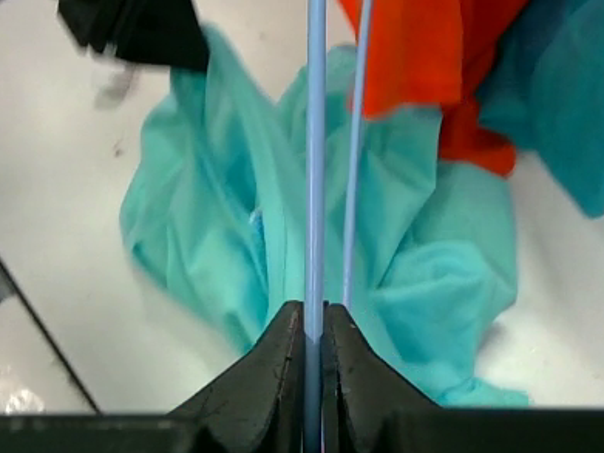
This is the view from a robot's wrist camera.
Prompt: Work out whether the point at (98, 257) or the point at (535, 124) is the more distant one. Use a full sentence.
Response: Of the point at (98, 257) and the point at (535, 124), the one farther from the camera is the point at (98, 257).

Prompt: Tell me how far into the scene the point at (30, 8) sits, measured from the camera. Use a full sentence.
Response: The z-distance from the camera to the point at (30, 8) is 0.694 m.

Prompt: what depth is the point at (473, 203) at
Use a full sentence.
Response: The point at (473, 203) is at a depth of 0.499 m.

